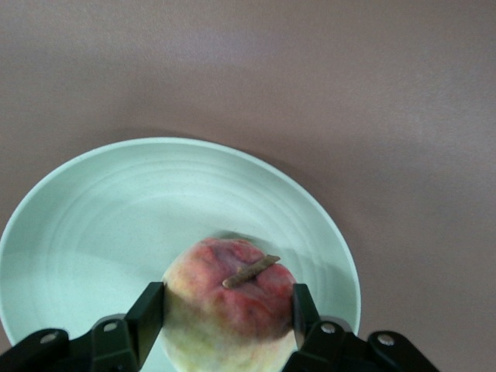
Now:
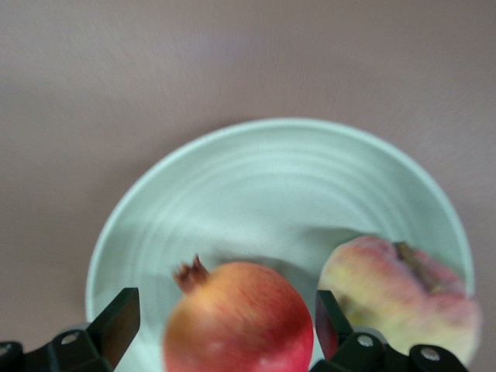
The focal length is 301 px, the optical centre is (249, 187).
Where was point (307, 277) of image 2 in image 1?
hidden
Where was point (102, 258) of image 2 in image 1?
[7, 266]
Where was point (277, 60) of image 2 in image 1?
[165, 69]
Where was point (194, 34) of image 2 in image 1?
[78, 45]
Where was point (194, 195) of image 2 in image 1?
[94, 206]
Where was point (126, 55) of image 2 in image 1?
[15, 69]
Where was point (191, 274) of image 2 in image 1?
moved
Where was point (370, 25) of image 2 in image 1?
[260, 28]
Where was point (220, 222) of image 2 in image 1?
[123, 230]
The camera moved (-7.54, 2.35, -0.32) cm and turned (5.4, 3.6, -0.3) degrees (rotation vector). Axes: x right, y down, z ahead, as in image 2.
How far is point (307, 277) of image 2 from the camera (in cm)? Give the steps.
Match in image 1: hidden, so can't triangulate
Estimated depth ≈ 19.8 cm
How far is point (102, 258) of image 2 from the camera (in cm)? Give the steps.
Match in image 1: (7, 266)
Lens distortion: small
With the camera's turn undone = (7, 266) rotated by (-5.4, -3.6, 0.3) degrees = (-35, 301)
Disparity in x = -35 - 102 = -137 px
Pixels from centre = -35 - 249 = -284 px
Depth = (focal length × move right - pixels from centre × move ahead) / disparity = (301 × (-7.54) - (-284) × (-0.32)) / (-137) = (-2269.54 - 90.88) / (-137) = -2360.42 / (-137) = 17.2 cm
